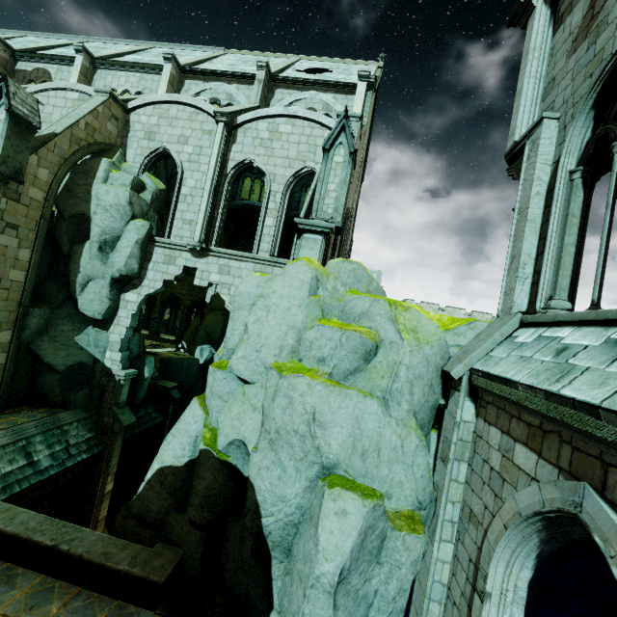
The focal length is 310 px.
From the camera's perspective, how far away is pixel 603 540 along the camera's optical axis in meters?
2.96

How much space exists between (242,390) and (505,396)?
19.6 feet

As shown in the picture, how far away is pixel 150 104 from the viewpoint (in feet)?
51.1

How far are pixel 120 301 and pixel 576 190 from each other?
16727 mm

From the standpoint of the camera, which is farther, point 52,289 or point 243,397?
point 52,289

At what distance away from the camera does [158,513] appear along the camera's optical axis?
801 cm

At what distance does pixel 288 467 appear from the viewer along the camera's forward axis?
609cm

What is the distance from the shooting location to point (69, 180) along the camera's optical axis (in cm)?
1389

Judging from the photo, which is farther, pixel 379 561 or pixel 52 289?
pixel 52 289

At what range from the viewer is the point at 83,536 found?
722 centimetres

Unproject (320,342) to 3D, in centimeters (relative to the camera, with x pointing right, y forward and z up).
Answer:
(27, 696, -77)

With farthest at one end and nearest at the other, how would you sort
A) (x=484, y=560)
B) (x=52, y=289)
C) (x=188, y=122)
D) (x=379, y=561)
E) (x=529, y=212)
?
(x=188, y=122) > (x=52, y=289) > (x=529, y=212) > (x=379, y=561) > (x=484, y=560)

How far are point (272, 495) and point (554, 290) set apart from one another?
671cm

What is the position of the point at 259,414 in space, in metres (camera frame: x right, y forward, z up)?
(-1.17, 7.40, -2.53)

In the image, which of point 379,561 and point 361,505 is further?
point 379,561

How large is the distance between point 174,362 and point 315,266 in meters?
18.8

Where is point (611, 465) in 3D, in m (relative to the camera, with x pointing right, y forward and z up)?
(3.06, 3.12, -1.58)

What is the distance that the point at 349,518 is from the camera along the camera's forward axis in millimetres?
5031

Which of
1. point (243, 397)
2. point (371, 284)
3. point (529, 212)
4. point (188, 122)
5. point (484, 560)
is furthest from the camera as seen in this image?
point (188, 122)

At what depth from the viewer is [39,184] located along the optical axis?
12219 mm

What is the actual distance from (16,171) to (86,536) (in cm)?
1244

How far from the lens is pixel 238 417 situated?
25.7ft

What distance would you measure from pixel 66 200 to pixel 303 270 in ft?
40.7
